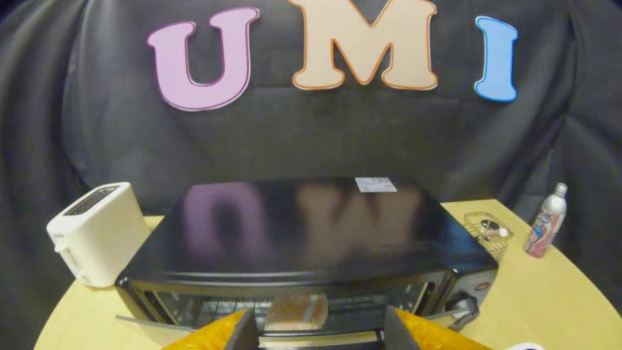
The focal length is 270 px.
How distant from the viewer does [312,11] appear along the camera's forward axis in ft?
1.62

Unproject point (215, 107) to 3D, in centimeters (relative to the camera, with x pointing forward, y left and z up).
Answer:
(59.5, 22.8, 19.2)

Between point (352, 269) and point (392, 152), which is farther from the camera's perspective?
point (392, 152)

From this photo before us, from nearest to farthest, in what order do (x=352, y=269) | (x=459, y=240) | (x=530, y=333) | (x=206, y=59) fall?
(x=352, y=269) → (x=459, y=240) → (x=530, y=333) → (x=206, y=59)

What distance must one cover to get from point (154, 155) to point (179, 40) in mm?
356

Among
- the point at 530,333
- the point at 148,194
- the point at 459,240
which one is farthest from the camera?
the point at 148,194

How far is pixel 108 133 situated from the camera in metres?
0.60

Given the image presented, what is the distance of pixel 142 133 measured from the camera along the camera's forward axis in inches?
24.06

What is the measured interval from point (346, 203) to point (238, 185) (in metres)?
0.14

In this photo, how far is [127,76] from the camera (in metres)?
0.55

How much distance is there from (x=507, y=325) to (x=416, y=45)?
669mm

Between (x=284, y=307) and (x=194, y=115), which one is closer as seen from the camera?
(x=284, y=307)

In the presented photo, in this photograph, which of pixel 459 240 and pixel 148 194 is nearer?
pixel 459 240

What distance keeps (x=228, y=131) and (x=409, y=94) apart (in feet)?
1.44

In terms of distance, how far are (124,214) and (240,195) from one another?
31.6 centimetres

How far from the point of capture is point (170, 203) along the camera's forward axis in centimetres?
68.5

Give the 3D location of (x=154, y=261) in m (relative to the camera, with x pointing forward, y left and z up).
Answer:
(0.176, 0.127, -0.074)

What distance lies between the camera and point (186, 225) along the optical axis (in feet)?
0.77

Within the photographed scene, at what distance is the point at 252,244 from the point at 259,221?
0.128 feet

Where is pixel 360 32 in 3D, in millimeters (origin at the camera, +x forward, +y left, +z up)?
(517, -103, 375)

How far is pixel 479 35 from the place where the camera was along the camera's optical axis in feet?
1.67

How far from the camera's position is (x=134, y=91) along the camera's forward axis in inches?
22.39

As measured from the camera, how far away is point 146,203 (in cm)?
68.1
